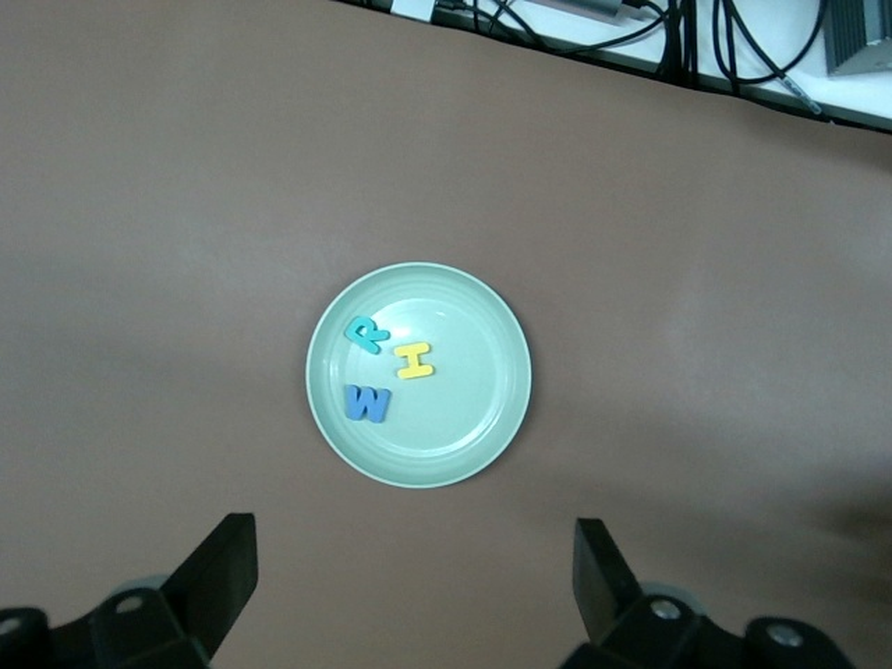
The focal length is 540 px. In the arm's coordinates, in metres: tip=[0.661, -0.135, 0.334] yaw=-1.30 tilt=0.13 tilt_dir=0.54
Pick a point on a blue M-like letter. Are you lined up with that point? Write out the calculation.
Blue M-like letter: pixel (365, 404)
Spot straight below the gripper: (453, 422)
Error right in the picture ≈ -0.080 m
Error up in the picture ≈ 0.017 m
Picture right, in the arm's axes = (cos(yaw), sin(yaw)) = (cos(-1.30), sin(-1.30)) = (0.267, -0.964)
Picture up, in the arm's axes = (-sin(yaw), cos(yaw)) = (0.964, 0.267)
Move = error right · picture right + error up · picture up = -0.080 · (0.267, -0.964) + 0.017 · (0.964, 0.267) = (-0.005, 0.082) m
Target = tip + move = (0.661, -0.135) + (-0.005, 0.082) = (0.656, -0.053) m
Distance to move = √((-0.005)² + 0.082²) = 0.082 m
Lined up (within 0.02 m)? 0.082 ≥ 0.02, so no
